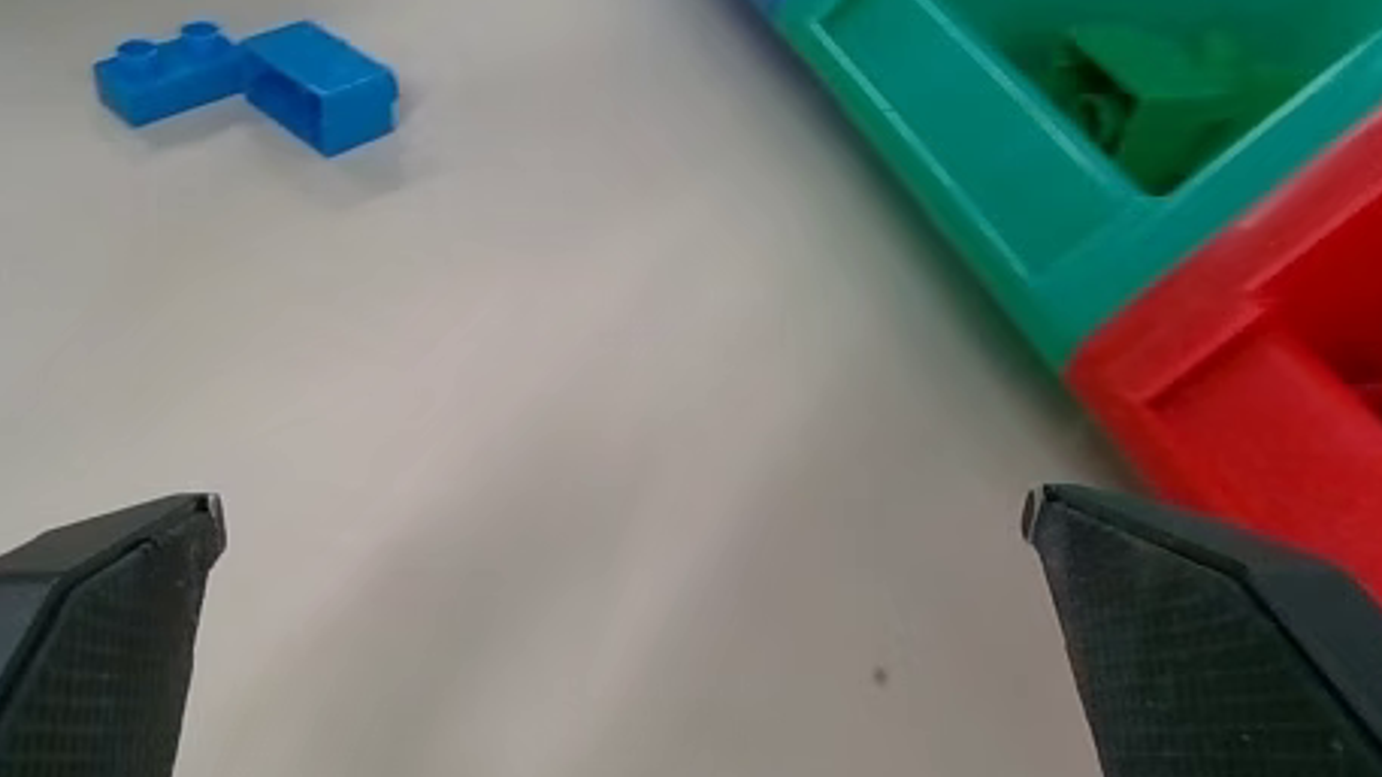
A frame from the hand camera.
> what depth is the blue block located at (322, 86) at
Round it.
26 cm
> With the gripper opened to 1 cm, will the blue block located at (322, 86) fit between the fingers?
no
